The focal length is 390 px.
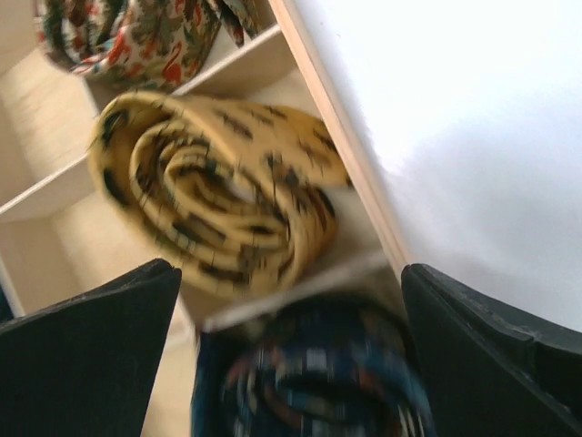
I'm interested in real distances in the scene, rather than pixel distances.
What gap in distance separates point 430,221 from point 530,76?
3.34 inches

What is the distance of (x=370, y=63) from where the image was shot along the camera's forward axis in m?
0.21

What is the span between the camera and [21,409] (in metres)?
0.07

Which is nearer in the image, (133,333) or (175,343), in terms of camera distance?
(133,333)

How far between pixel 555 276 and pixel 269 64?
0.18 meters

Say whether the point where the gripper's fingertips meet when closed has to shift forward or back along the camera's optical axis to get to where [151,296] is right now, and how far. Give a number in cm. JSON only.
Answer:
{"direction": "back", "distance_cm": 2.8}

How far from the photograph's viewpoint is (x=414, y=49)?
0.20 meters

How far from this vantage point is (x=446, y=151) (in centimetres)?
20.2

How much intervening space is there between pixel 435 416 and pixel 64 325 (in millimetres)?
102

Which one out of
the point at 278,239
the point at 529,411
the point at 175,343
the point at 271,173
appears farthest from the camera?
the point at 175,343

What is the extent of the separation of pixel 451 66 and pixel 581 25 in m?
0.06

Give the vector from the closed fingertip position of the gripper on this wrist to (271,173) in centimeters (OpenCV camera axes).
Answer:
(-0.7, -3.6, 1.2)

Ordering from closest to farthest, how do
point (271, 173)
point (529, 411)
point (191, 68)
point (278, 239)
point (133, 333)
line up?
point (529, 411), point (133, 333), point (271, 173), point (278, 239), point (191, 68)

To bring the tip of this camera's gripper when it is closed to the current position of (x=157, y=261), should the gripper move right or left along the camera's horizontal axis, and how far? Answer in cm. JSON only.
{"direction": "left", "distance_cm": 4.4}

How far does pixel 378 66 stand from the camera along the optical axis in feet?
0.68

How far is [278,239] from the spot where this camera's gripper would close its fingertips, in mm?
36

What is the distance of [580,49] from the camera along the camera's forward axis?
17.9 cm

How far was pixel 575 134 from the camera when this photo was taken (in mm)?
184

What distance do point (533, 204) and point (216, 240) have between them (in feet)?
0.52

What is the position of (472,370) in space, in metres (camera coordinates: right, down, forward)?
(0.042, 0.035, 0.090)

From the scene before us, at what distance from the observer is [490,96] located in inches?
7.59

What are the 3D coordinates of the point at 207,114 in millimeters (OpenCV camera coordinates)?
(-34, -43, 161)

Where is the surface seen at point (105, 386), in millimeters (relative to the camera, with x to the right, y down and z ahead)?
(-44, 40, 93)

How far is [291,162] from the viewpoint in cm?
17.0

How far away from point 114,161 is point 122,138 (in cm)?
1.2

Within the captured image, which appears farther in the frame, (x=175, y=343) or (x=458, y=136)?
(x=175, y=343)

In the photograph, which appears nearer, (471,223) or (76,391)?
(76,391)
